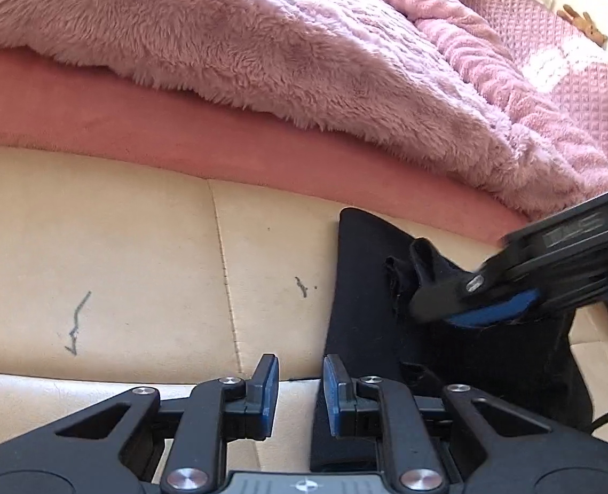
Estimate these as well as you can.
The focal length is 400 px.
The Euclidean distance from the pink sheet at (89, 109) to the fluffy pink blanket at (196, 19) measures 10.5 cm.
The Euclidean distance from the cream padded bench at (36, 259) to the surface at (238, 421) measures 15.3 cm.
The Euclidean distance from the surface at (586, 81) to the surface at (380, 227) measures 175.3 cm.
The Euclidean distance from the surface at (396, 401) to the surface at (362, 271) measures 19.7 cm.
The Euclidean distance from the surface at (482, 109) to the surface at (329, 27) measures 30.2 cm.
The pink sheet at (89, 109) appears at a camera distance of 24.8 cm.
